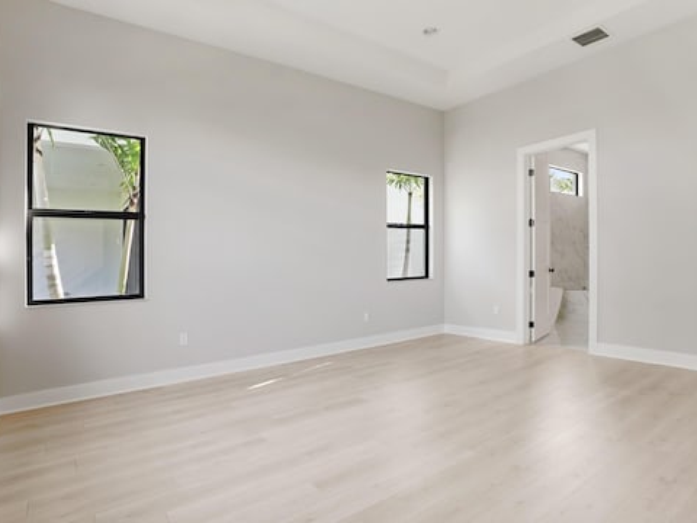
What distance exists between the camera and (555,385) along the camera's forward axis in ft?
12.4

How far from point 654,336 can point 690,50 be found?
2.75 metres

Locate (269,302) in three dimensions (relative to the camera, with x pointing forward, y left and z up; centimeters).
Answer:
(484, 80, -43)

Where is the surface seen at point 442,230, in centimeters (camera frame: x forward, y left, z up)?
(653, -136, 45)

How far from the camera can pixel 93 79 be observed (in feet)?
12.8

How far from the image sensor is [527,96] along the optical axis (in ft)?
17.9

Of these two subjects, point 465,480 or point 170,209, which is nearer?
point 465,480

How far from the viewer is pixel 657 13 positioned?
3939 millimetres

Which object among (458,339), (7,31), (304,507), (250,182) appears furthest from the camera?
(458,339)

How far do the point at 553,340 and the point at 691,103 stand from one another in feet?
9.97

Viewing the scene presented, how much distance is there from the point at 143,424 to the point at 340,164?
338 cm

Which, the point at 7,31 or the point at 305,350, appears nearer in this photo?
the point at 7,31

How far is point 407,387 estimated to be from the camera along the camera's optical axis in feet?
12.8

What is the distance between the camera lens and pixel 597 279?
4.78 m

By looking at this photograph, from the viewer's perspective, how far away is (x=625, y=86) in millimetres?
4543

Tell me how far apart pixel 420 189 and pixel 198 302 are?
347 cm

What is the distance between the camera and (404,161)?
6.09 m

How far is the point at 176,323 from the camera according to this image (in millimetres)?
4289

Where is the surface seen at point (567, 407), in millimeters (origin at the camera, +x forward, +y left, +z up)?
(3228, -1596, -1064)

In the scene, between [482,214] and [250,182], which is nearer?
[250,182]

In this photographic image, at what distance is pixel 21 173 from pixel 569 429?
14.1 ft

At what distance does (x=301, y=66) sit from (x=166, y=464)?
13.1 ft

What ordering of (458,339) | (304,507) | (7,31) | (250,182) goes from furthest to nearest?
(458,339), (250,182), (7,31), (304,507)
